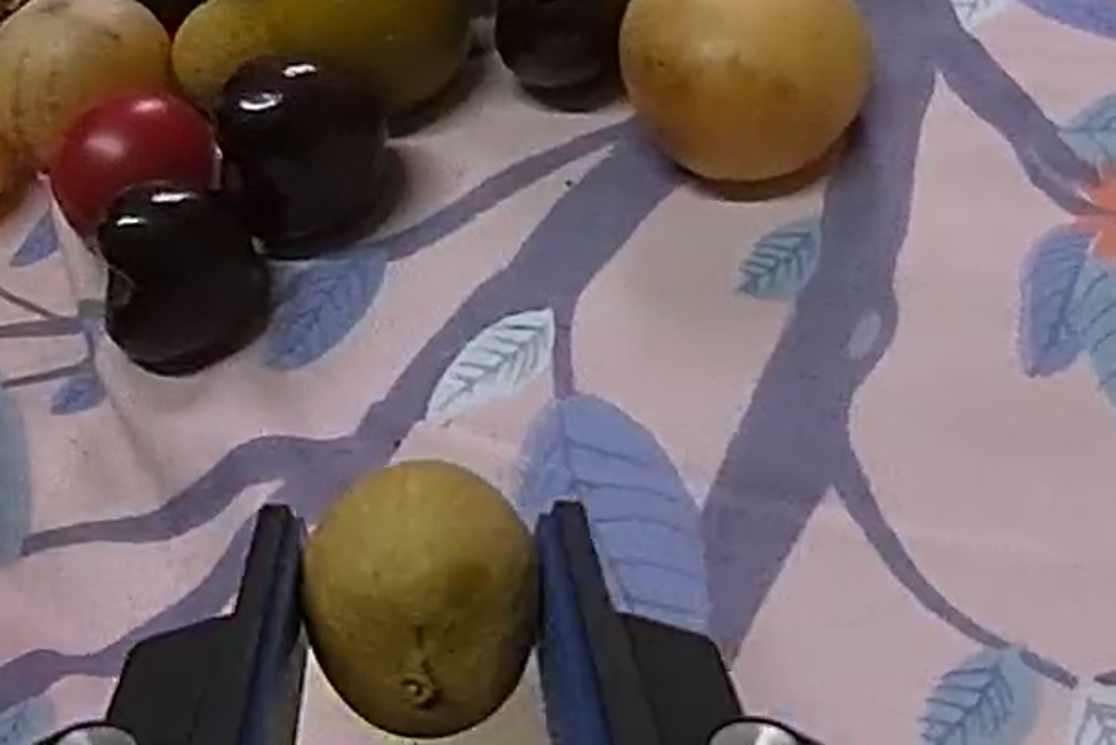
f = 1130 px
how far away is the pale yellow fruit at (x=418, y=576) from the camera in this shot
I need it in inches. 3.9 in
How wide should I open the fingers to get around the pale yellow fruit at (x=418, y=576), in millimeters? 22 mm
